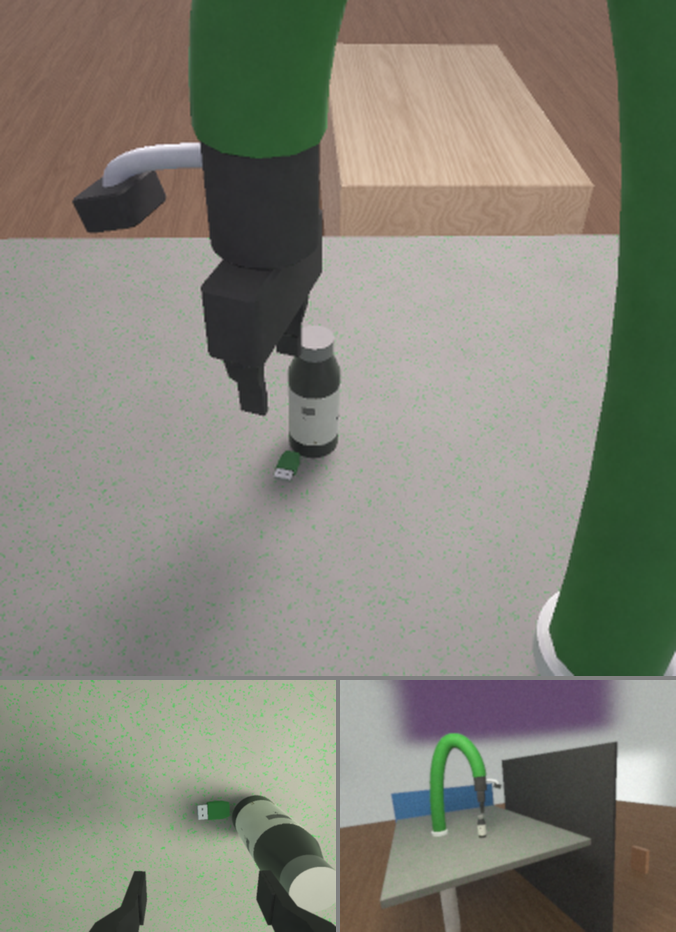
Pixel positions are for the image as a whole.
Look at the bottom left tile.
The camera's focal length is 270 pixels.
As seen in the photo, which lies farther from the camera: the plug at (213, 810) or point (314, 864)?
the plug at (213, 810)
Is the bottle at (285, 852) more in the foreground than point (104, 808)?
yes
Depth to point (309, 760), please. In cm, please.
23.9 cm
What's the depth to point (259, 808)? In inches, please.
8.6 in
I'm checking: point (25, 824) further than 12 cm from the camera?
yes
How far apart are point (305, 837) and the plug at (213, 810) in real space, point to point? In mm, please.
89 mm
